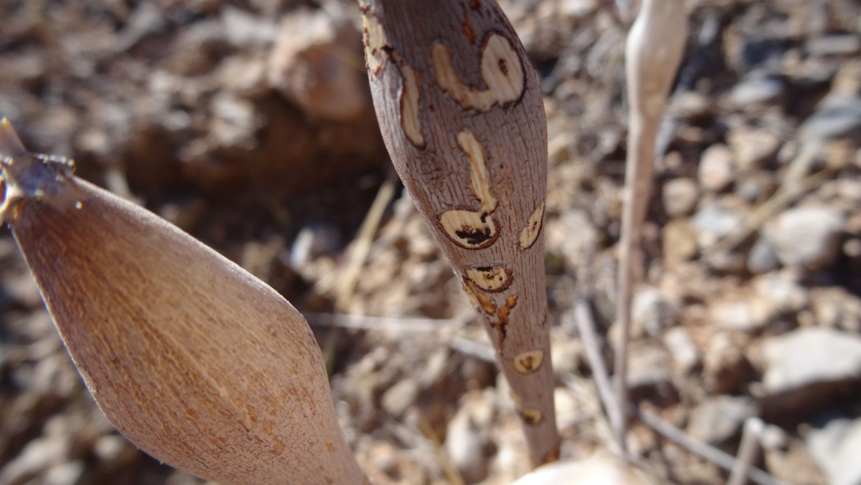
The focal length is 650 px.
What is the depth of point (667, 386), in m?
0.155
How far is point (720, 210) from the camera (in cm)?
18.1
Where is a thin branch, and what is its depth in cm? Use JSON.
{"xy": [598, 367], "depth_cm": 13.3}
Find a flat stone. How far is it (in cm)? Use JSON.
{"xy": [720, 418], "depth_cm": 14.6}
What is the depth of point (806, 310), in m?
0.155
